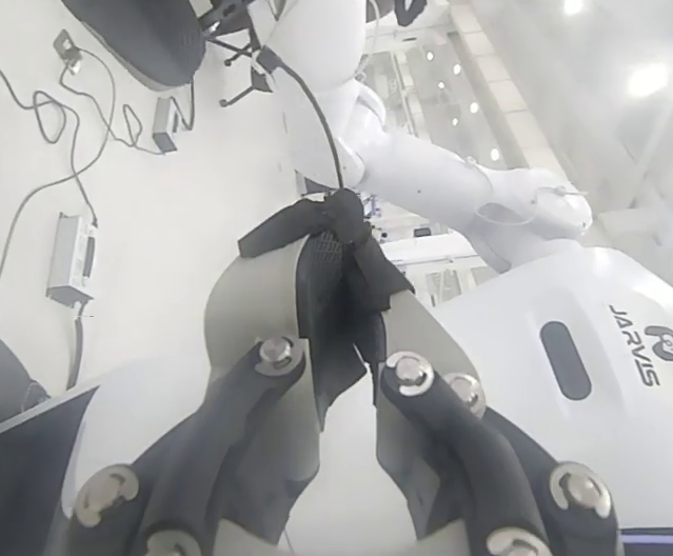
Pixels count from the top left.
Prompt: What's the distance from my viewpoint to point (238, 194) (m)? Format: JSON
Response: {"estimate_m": 3.624}

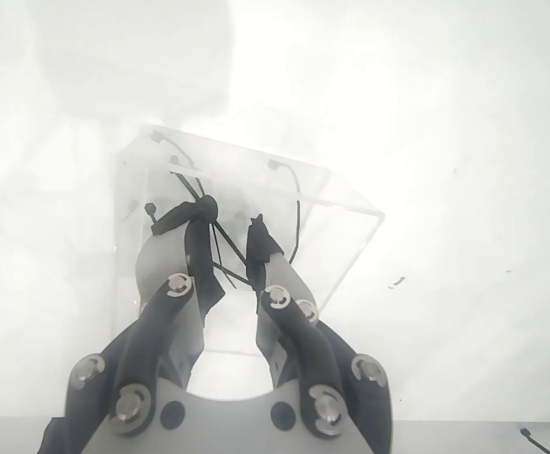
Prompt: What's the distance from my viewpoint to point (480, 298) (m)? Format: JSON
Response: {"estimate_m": 0.219}

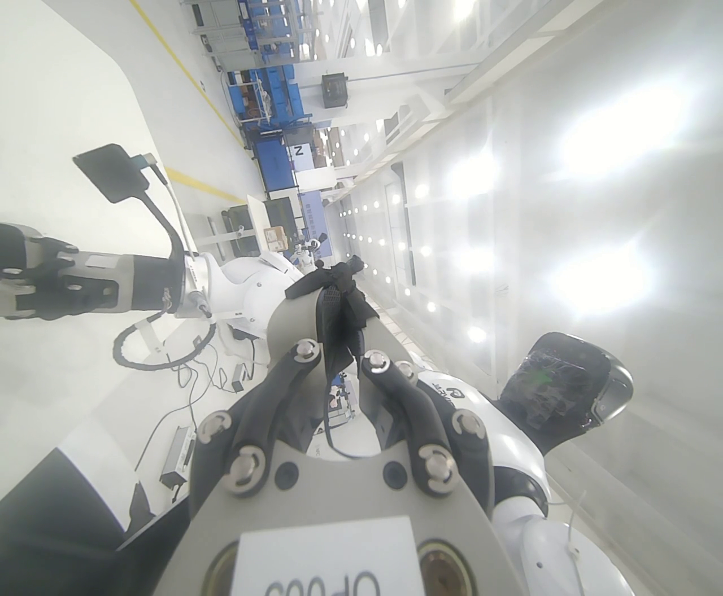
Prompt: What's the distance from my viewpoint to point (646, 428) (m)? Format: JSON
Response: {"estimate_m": 3.275}

